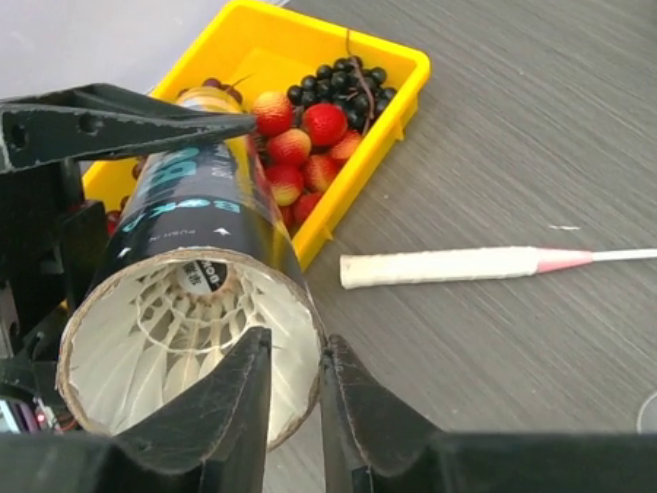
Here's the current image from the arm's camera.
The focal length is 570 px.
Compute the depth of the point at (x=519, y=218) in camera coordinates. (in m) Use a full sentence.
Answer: Seen from the camera, the point at (x=519, y=218) lies at a depth of 0.511m.
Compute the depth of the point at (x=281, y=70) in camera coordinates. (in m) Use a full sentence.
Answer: Seen from the camera, the point at (x=281, y=70) lies at a depth of 0.643m.
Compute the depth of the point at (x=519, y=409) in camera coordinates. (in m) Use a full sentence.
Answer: Seen from the camera, the point at (x=519, y=409) lies at a depth of 0.441m.
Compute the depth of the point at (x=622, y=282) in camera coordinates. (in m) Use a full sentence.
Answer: Seen from the camera, the point at (x=622, y=282) lies at a depth of 0.467m.
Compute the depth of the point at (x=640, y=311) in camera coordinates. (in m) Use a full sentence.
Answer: Seen from the camera, the point at (x=640, y=311) lies at a depth of 0.455m.
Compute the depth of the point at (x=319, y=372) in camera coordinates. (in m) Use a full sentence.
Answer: Seen from the camera, the point at (x=319, y=372) lies at a depth of 0.145m.
